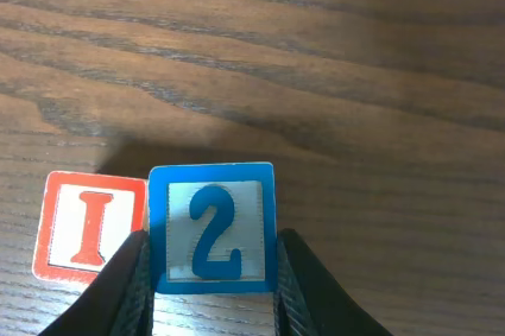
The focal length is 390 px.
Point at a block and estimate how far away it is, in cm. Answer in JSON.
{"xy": [94, 203], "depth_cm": 10.6}
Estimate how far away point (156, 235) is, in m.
0.089
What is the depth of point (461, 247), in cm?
12.0
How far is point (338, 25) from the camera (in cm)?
13.9
